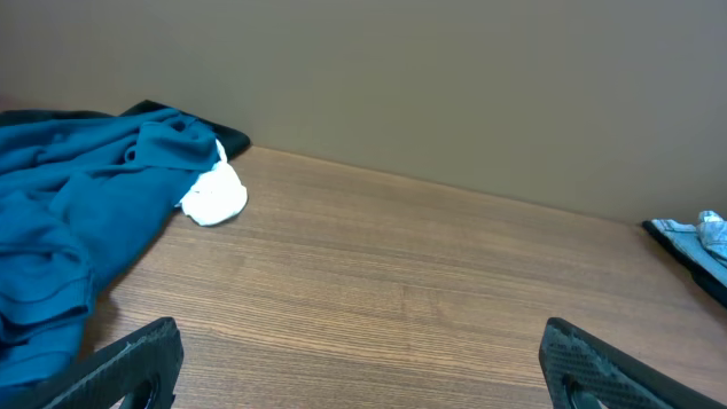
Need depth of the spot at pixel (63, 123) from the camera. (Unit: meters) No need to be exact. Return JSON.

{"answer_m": 0.43}

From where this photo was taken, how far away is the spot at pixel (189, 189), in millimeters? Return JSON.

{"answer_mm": 429}

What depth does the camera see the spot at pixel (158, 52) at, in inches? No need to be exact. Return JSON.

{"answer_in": 21}

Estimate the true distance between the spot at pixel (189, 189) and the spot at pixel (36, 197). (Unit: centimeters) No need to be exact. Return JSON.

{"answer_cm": 14}

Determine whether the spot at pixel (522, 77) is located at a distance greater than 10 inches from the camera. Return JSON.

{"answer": true}

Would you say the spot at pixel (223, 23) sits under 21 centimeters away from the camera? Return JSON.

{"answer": false}

